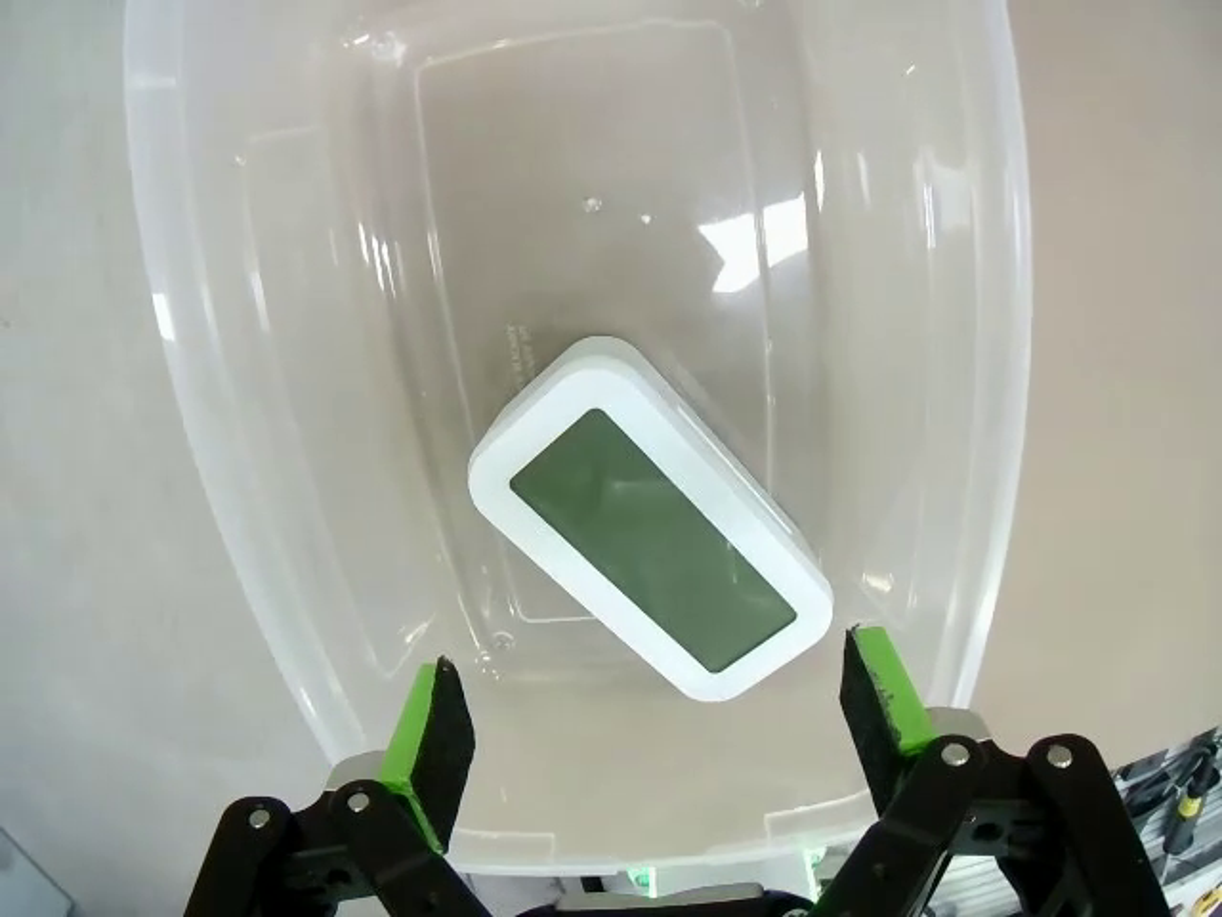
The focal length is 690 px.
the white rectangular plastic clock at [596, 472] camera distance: 0.220 m.
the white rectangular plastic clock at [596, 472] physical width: 0.074 m.
